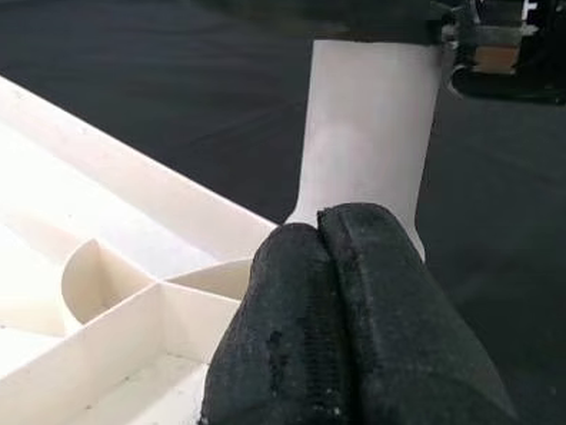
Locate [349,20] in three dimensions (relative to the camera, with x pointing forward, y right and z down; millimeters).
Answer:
(125, 14, -42)

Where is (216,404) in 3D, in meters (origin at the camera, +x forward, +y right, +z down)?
(0.064, -0.007, 0.021)

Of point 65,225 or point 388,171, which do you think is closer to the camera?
point 388,171

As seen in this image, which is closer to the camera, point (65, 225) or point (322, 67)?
point (322, 67)

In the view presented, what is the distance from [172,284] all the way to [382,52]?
0.290 ft

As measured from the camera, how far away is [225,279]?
184mm

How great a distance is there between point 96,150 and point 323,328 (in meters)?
0.210

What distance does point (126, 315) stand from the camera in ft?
0.535

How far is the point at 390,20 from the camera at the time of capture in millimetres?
123

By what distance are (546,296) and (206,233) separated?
151 millimetres

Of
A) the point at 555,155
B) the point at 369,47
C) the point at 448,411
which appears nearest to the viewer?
the point at 448,411

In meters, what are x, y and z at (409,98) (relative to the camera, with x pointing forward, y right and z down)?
(0.142, 0.031, -0.028)

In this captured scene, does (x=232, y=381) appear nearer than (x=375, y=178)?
Yes

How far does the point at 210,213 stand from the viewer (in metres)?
0.215

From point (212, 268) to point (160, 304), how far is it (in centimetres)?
2.0

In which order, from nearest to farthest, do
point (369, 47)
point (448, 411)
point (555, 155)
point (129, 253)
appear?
1. point (448, 411)
2. point (369, 47)
3. point (129, 253)
4. point (555, 155)

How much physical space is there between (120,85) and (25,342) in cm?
28.0

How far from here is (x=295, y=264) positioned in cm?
7.7

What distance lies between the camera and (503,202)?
32.6 cm

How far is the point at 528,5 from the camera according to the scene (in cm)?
11.5

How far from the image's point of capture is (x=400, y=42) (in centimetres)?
12.8

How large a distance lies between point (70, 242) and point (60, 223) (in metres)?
0.014

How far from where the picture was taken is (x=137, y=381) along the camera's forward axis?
16.4 cm
